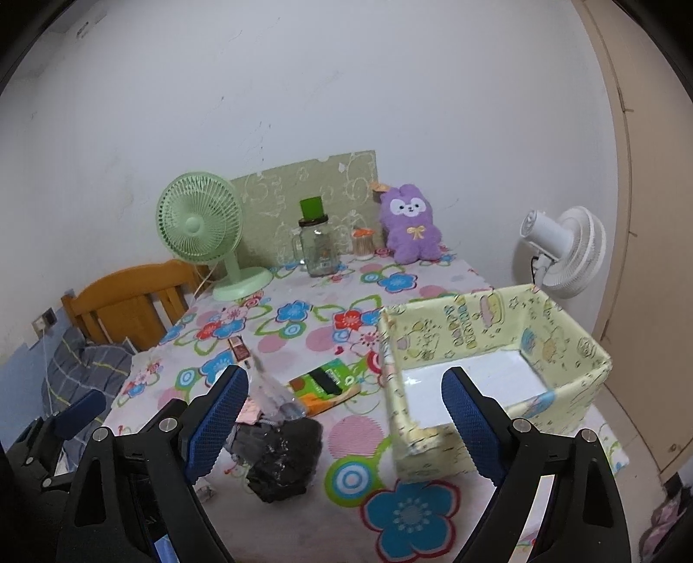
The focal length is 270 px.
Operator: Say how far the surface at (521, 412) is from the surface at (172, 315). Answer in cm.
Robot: Around 99.0 cm
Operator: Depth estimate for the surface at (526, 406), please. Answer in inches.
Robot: Around 5.3 in
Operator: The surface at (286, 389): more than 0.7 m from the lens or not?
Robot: No
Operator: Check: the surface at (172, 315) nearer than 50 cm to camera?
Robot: No
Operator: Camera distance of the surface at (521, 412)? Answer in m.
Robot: Around 0.134 m
